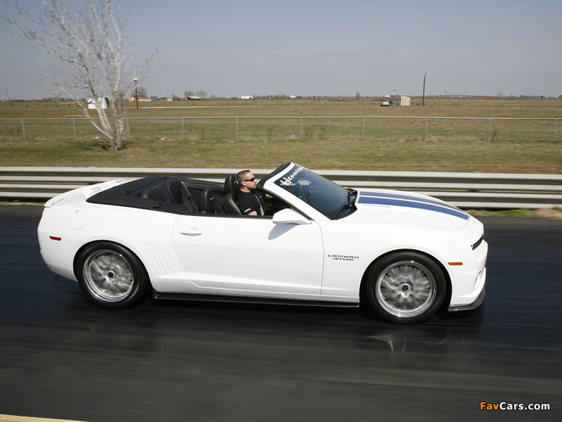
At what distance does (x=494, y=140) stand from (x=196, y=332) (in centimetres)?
1957

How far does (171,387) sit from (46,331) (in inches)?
66.1

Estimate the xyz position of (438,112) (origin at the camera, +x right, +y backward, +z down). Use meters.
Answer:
(17.90, -57.19, -11.25)

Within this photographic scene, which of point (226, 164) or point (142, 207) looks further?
point (226, 164)

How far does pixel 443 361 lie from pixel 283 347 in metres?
1.31

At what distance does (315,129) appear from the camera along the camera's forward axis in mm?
29047

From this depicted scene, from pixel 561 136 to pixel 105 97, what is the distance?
2104 centimetres

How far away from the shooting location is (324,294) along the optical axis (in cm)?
466

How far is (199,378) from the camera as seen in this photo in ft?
12.5

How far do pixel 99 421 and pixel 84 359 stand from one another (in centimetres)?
96

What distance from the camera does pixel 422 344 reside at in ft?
14.1

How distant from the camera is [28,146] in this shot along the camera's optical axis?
74.0 ft

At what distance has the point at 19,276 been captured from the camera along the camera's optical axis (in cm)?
607

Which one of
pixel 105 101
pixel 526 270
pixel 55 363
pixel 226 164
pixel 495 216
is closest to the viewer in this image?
pixel 55 363

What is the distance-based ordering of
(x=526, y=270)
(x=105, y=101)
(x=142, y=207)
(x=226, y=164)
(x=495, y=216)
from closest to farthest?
(x=142, y=207)
(x=526, y=270)
(x=495, y=216)
(x=226, y=164)
(x=105, y=101)

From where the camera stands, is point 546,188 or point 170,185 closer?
point 170,185

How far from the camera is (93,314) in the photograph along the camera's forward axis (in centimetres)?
504

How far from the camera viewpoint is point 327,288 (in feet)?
15.2

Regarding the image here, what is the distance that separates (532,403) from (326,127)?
91.8 ft

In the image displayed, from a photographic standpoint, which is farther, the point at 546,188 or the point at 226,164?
the point at 226,164

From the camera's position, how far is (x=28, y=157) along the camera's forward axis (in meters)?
19.1

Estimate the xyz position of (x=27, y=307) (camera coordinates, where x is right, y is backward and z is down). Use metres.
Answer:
(-2.62, -5.18, 0.99)

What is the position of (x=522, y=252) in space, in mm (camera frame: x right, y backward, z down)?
(3355, -6973, 571)
